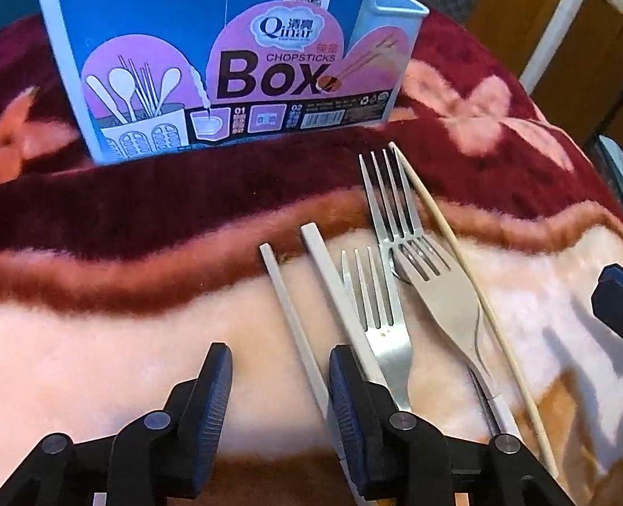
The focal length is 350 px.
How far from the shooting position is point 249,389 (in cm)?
11.6

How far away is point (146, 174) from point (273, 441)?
13.1cm

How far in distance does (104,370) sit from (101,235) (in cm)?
5.9

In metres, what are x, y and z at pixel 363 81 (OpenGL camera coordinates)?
(0.029, 0.092, -0.172)

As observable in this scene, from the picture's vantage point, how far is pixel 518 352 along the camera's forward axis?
141 millimetres

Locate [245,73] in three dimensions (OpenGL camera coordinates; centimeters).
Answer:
(-2.7, 7.9, -13.9)

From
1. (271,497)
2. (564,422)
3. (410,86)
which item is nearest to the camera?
(271,497)

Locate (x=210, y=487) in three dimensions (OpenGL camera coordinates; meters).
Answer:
(-0.033, -0.079, -0.096)

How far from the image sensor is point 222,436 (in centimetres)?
10.6

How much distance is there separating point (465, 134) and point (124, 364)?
0.235 meters

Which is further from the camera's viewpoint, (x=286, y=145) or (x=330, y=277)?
(x=286, y=145)

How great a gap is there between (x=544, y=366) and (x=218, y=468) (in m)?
0.152

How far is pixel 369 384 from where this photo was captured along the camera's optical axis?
94 millimetres

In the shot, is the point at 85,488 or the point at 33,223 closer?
the point at 85,488

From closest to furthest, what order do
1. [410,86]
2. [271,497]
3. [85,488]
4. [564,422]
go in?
[85,488] < [271,497] < [564,422] < [410,86]

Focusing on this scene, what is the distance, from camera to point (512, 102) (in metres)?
0.287

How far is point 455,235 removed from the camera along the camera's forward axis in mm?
168

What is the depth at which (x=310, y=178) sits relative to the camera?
16.7 cm

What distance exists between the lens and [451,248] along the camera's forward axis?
0.531 ft

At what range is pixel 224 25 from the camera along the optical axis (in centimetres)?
11.4

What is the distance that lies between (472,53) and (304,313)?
0.342m

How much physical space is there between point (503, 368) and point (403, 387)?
2.08 inches

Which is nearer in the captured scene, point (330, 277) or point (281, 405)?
point (281, 405)
